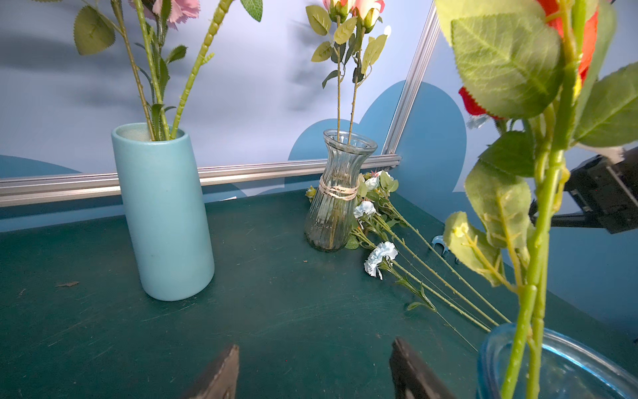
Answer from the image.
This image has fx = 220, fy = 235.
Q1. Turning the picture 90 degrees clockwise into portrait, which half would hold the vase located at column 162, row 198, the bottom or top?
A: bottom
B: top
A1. B

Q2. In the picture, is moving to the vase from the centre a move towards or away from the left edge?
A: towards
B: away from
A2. A

